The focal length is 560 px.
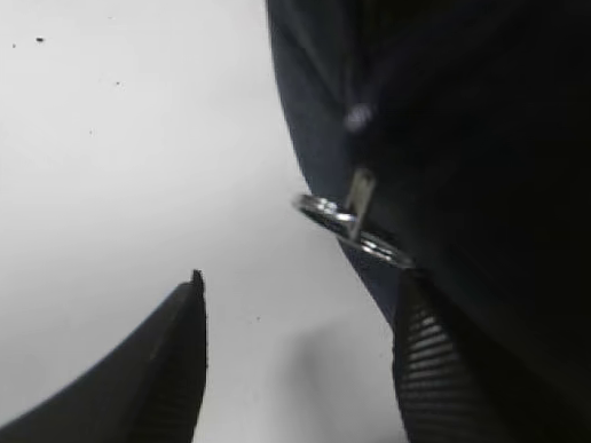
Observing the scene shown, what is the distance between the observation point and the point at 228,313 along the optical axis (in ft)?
0.60

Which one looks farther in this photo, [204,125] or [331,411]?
[204,125]

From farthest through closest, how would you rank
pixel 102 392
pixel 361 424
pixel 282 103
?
pixel 282 103 → pixel 361 424 → pixel 102 392

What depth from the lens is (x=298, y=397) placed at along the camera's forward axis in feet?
0.55

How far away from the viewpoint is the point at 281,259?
0.19 metres

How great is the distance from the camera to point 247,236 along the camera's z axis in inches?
7.65

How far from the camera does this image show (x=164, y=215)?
7.99 inches

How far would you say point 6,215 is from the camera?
0.696 ft

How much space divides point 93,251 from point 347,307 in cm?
9.1

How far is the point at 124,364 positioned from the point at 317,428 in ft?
0.30

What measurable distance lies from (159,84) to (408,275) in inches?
6.27

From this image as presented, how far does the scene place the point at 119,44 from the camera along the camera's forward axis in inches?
9.84

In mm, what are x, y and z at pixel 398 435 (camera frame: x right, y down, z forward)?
(28, 59, 159)

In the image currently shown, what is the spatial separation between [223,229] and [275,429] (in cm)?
6.8

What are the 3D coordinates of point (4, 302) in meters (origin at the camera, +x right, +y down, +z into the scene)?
(-0.098, 0.027, 0.195)

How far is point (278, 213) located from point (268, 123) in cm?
4.1

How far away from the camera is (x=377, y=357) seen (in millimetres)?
169

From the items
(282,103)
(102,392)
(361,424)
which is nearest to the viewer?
(102,392)

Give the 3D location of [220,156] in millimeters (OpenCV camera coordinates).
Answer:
(-28, -25, 212)

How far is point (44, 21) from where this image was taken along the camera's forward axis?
0.867ft

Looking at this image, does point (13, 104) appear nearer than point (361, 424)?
No

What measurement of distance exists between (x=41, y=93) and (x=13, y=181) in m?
0.04

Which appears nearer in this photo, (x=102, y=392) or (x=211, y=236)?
(x=102, y=392)
